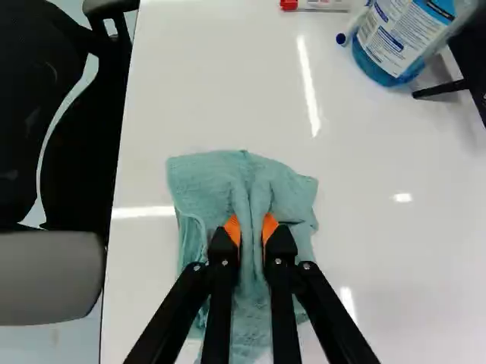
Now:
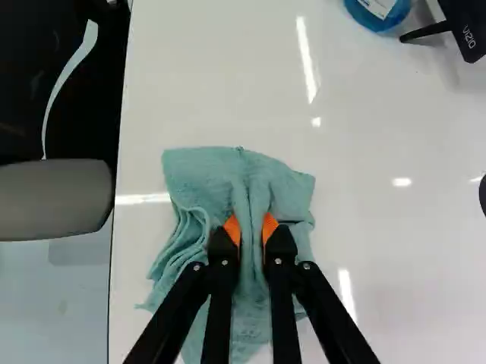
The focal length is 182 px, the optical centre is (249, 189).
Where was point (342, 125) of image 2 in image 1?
[354, 194]
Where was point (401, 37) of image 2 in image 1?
[414, 93]
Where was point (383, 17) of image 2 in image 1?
[396, 75]
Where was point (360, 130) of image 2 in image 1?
[374, 199]
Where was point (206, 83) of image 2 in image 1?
[210, 146]
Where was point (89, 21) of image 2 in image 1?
[90, 55]
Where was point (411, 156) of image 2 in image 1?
[429, 230]
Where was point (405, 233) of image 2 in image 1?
[423, 321]
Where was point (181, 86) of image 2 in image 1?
[183, 148]
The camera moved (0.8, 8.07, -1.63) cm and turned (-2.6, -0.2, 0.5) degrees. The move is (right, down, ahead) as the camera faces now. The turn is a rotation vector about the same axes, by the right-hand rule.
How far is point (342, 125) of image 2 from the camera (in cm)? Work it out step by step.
Same point in image 1: (354, 194)
Lens distortion: small
With the camera's turn undone = (354, 194) rotated by (2.6, 0.2, -0.5) degrees = (355, 185)
Parallax in y = 185 − 125 = 60 px
Pixels from centre = 185 − 189 = -4 px
Depth = (focal length × move down − pixels from centre × move ahead) / parallax = (182 × 8.07 − (-4) × (-1.63)) / 60 = (1468.74 − 6.52) / 60 = 1462.22 / 60 = 24.4 cm
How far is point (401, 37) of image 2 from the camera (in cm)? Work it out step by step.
Same point in image 1: (414, 93)
Lens distortion: too large to triangulate
Depth by eye ≈ 27.5 cm
